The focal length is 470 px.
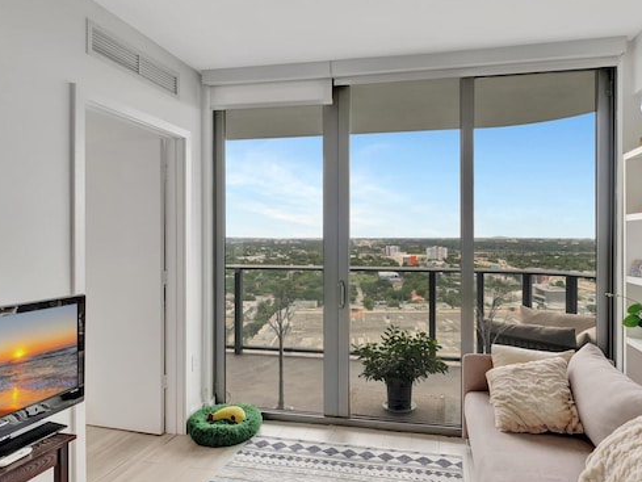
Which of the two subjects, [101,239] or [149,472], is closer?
[149,472]

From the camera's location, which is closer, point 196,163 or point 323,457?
point 323,457

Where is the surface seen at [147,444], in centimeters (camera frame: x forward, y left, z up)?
(318, 115, -136)

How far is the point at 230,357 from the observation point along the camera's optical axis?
145 inches

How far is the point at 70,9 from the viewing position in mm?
2414

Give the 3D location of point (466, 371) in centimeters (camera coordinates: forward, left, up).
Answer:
(278, -89, -80)

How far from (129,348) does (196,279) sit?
67cm

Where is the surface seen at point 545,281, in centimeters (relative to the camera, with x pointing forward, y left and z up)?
(304, -151, -28)

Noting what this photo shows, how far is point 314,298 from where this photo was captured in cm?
349

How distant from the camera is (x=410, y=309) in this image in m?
3.31

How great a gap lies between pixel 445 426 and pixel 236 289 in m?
1.84

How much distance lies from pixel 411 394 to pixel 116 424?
6.99ft

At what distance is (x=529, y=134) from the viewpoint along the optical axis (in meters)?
3.08

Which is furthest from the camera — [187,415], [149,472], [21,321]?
[187,415]

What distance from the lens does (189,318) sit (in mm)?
3402

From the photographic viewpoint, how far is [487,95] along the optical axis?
3.16 m

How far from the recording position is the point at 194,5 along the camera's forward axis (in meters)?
2.57

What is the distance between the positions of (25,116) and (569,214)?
10.0 ft

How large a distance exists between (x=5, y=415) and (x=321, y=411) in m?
2.13

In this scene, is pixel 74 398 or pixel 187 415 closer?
pixel 74 398

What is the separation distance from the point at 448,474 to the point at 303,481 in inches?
32.4

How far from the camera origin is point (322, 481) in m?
2.58

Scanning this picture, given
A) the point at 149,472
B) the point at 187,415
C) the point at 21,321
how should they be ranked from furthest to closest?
1. the point at 187,415
2. the point at 149,472
3. the point at 21,321
